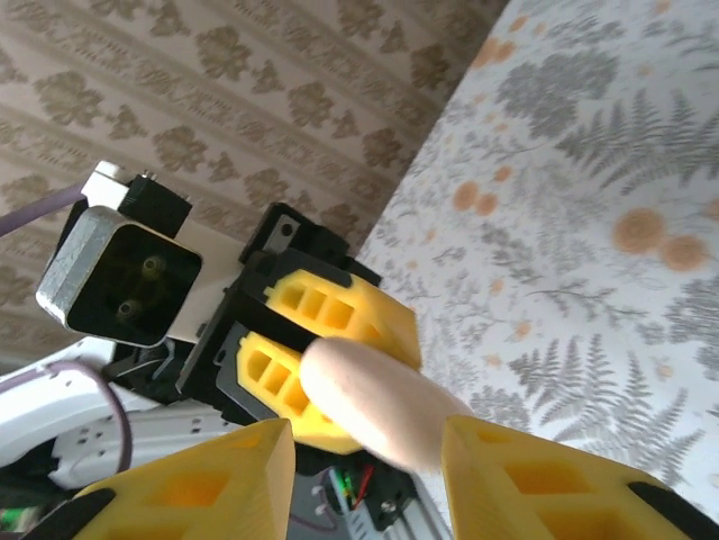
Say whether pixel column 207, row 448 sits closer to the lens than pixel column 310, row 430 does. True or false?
True.
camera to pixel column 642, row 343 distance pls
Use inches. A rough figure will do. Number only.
13
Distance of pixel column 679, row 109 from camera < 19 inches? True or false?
True.
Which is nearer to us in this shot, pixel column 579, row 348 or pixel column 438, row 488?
pixel column 579, row 348
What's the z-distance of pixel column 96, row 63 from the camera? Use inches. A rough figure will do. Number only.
21
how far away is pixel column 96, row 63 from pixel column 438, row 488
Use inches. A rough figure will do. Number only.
25
